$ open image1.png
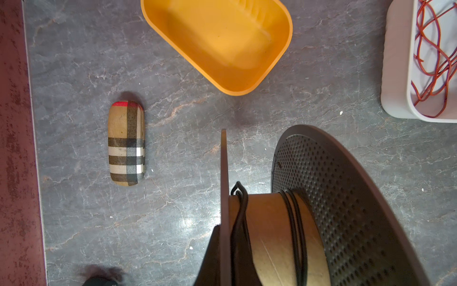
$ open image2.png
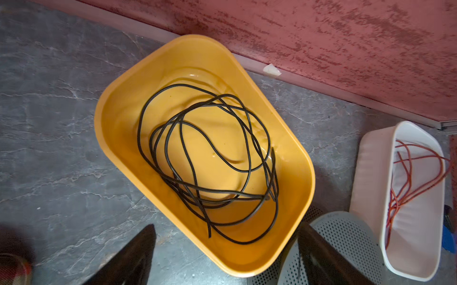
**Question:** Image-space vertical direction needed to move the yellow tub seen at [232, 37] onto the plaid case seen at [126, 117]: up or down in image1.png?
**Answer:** down

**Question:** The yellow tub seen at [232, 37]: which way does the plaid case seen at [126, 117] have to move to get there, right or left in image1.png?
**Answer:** right

